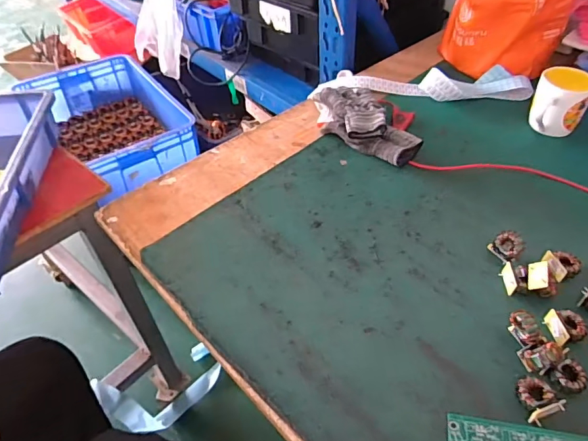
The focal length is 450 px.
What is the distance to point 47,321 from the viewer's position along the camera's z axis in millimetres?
1359

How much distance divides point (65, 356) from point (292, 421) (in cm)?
49.3

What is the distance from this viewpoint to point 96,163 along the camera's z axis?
4.097ft

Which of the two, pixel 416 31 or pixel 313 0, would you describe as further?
pixel 416 31

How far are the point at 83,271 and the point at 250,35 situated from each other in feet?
2.396

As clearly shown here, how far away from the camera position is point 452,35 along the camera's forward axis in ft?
2.809

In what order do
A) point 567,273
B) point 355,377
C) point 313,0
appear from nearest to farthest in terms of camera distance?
1. point 355,377
2. point 567,273
3. point 313,0

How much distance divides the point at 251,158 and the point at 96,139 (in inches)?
42.54

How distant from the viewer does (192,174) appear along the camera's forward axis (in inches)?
27.32

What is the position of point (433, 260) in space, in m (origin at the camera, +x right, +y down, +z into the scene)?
(0.178, 0.049, 0.554)

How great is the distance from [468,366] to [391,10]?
3.102ft

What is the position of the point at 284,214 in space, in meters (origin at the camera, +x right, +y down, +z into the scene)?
(-0.011, -0.009, 0.626)

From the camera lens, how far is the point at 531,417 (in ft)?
1.362

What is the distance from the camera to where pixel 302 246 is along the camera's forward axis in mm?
585

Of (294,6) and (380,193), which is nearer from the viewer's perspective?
(380,193)

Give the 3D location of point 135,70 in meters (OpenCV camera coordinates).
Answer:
(-0.557, -0.539, 1.612)

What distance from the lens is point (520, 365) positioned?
1.472 feet

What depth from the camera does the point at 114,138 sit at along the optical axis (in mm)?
1595

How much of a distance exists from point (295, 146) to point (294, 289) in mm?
279

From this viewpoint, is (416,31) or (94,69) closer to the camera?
(416,31)

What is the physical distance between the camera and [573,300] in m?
0.493

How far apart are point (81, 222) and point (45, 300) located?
2.970 ft

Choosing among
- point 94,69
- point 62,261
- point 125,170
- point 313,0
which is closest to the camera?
point 313,0
